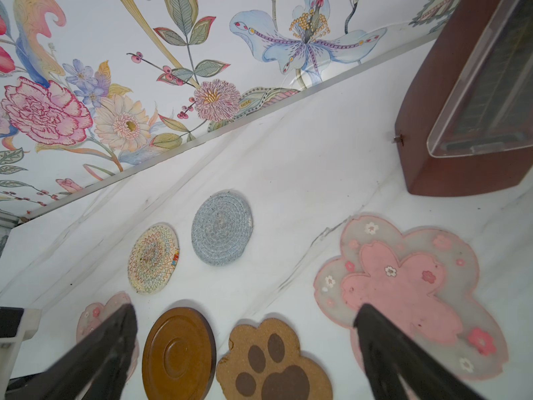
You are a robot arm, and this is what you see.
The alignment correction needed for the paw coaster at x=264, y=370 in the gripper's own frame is 0.02m to the right and 0.19m down.
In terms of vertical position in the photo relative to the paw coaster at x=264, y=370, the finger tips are further up.
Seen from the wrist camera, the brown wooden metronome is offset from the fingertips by 0.19m to the right.
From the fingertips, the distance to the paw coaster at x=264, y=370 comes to 0.20m.
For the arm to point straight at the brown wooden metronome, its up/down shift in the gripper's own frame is 0.07m up.
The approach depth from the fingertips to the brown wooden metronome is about 0.11m.
